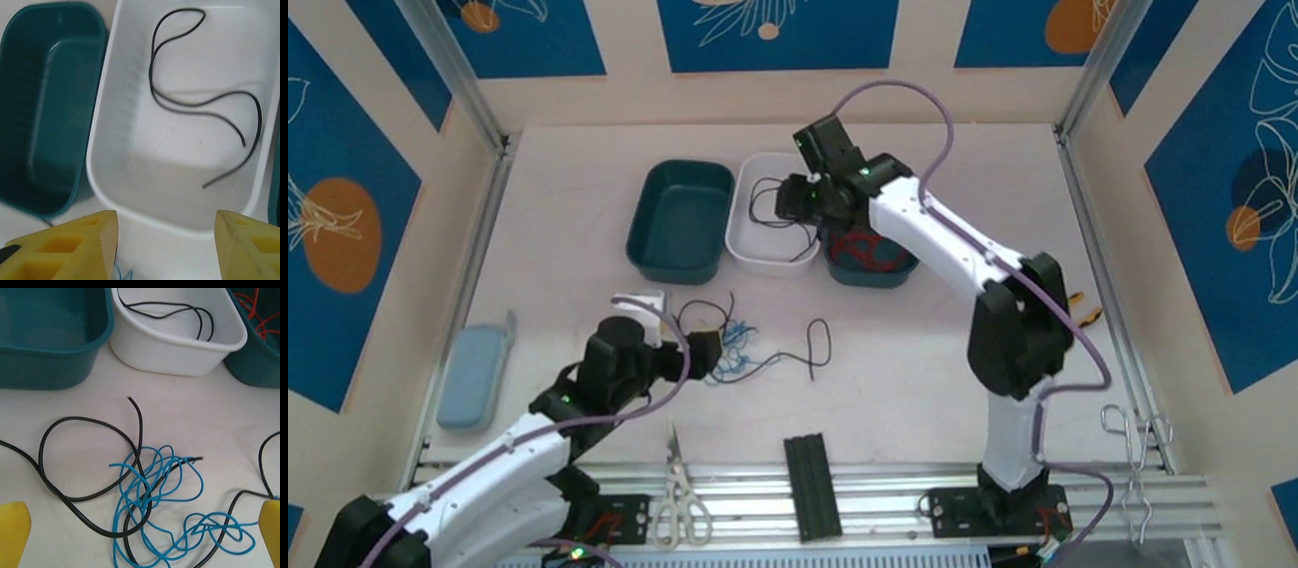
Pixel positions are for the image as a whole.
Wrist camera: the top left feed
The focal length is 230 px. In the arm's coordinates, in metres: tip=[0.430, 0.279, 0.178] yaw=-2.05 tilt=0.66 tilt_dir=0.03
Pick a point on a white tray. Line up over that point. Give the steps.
White tray: pixel (153, 160)
Where the gripper would land: (219, 186)
Offset right in the image ≈ -0.075 m
Offset up in the image ≈ 0.027 m
Image right, in the arm's axes = (cos(yaw), sin(yaw)) = (cos(-2.05), sin(-2.05)) = (-0.461, -0.887)
Image up, in the arm's axes = (-sin(yaw), cos(yaw)) = (0.887, -0.461)
Move = offset right × image right + offset up × image up = -0.075 × (-0.461, -0.887) + 0.027 × (0.887, -0.461) = (0.059, 0.054) m
Goal = tip + move = (0.430, 0.279) + (0.059, 0.054) = (0.489, 0.333) m
Length of the move = √(0.059² + 0.054²) = 0.080 m
Lined up before the move (within 0.02 m)? 0.080 ≥ 0.02, so no
